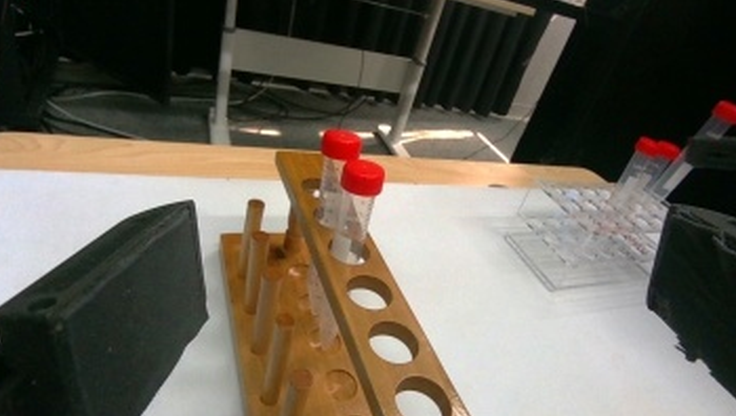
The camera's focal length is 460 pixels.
Estimate the distance from the camera to the surface at (667,377). Answer: Maybe 35 centimetres.
Estimate the distance from the camera to the surface at (537,89). Answer: Maybe 286 centimetres.
Estimate the distance from the camera to the surface at (26,36). Answer: Maybe 144 centimetres.
